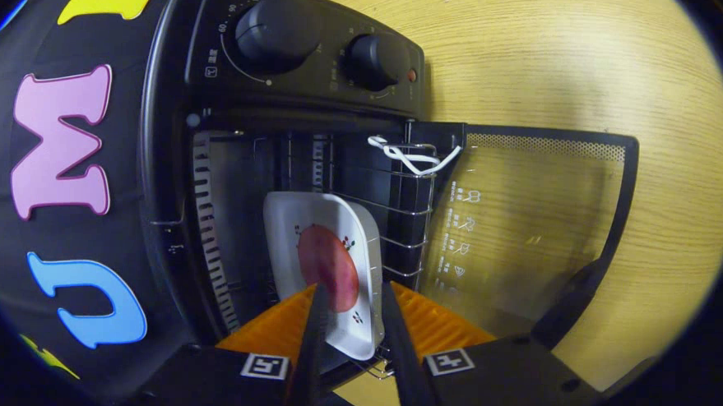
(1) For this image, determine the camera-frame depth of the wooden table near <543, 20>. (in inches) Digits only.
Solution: 4.7
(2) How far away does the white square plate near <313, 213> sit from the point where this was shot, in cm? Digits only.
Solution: 18.8
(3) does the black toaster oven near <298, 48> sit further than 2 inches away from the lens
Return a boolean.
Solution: True
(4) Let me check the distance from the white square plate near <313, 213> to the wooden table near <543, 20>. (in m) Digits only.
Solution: 0.247
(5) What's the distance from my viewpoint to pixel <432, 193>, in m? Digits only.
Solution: 0.185
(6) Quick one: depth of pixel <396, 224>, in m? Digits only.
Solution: 0.204
